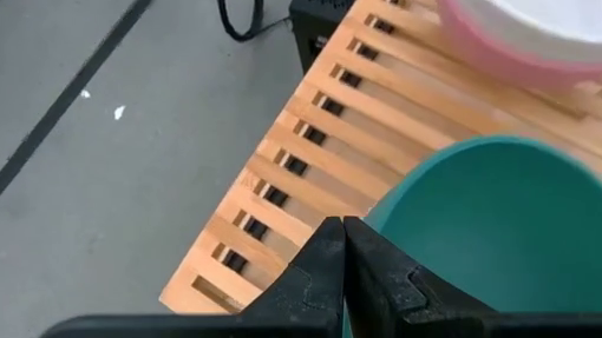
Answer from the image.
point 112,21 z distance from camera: 157 centimetres
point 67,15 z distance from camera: 160 centimetres
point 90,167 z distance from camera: 141 centimetres
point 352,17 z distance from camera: 31 centimetres
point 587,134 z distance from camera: 26 centimetres
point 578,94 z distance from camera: 27 centimetres
